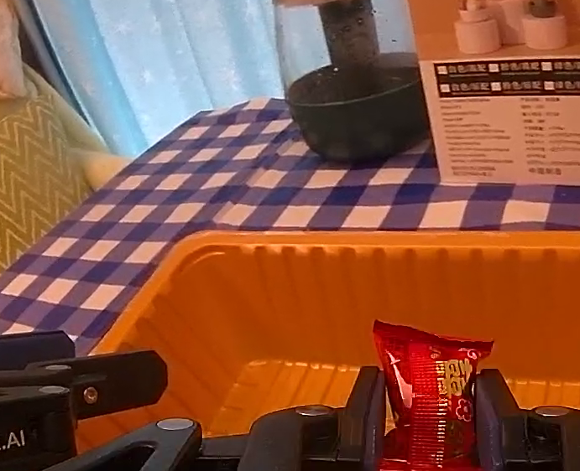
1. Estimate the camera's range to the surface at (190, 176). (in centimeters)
58.5
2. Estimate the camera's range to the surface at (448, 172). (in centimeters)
43.8
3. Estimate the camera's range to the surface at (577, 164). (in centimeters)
38.1
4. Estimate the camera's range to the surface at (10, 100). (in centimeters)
123.9
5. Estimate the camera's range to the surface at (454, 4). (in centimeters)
36.7
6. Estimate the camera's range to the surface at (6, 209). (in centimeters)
112.6
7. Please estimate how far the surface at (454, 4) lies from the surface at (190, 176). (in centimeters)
30.5
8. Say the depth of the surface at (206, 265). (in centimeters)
32.1
